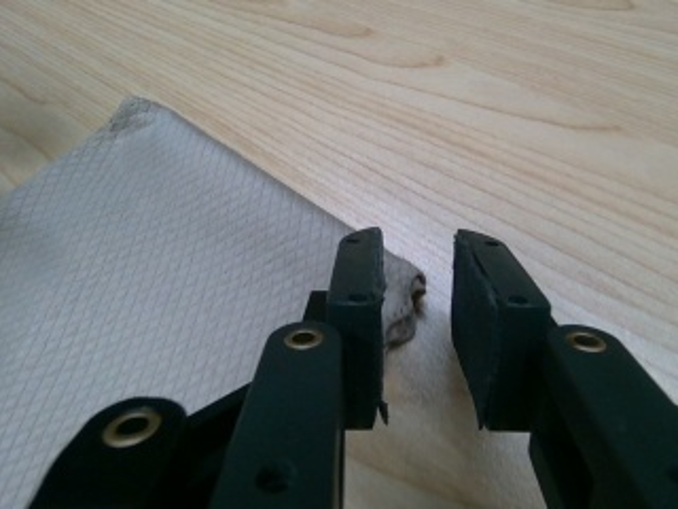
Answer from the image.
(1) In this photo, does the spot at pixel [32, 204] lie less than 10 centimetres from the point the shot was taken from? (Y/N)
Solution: N
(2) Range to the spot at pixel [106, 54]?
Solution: That's 19.8 centimetres.
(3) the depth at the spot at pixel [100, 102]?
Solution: The depth is 18.3 centimetres.
